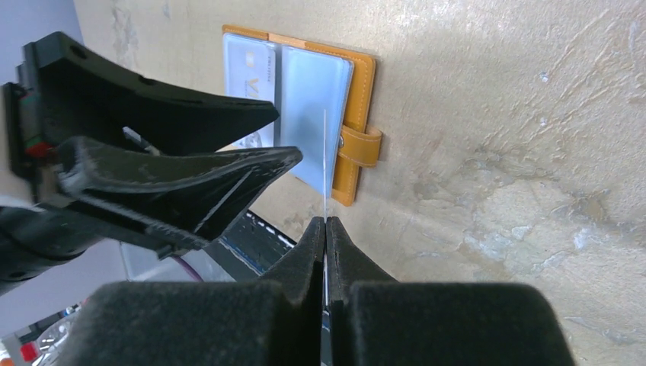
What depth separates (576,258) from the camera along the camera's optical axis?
0.509 feet

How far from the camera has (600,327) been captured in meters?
0.16

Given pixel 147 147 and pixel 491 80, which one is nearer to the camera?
pixel 491 80

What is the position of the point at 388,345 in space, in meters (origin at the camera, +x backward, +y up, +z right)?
(-0.030, -0.014, 0.005)

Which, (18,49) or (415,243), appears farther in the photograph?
(18,49)

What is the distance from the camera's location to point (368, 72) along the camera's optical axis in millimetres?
194

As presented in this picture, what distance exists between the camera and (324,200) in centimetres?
26.5

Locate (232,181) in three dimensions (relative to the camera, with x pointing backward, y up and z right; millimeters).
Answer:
(-186, 4, -54)

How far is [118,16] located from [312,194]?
38.7 centimetres

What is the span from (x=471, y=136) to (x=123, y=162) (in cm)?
16.2

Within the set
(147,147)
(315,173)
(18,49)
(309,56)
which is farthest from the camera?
(18,49)

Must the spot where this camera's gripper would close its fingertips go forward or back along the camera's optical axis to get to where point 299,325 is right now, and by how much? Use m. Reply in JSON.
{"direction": "back", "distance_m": 0.102}

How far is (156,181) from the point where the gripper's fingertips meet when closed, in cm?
7.5

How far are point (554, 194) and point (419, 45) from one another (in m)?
0.10

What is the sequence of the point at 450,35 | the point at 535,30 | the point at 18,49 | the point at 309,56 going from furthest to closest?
the point at 18,49 → the point at 309,56 → the point at 450,35 → the point at 535,30

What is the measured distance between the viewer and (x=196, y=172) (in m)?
0.16

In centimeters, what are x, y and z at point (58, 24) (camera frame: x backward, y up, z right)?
(-57.6, 28.9, -47.7)

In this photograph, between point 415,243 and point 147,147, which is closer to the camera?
point 147,147

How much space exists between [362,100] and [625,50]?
4.73 inches

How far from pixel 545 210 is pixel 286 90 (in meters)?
0.18

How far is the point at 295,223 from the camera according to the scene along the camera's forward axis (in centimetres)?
30.1

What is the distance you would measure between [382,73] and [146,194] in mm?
142

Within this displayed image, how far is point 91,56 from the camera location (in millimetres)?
155

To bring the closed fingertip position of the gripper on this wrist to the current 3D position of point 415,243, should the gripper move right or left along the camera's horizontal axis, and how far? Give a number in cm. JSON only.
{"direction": "right", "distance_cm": 5.8}

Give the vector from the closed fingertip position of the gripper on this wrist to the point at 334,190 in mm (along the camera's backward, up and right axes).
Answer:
(-92, 14, 6)

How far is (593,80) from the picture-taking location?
131 mm

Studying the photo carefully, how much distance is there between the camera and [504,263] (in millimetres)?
180
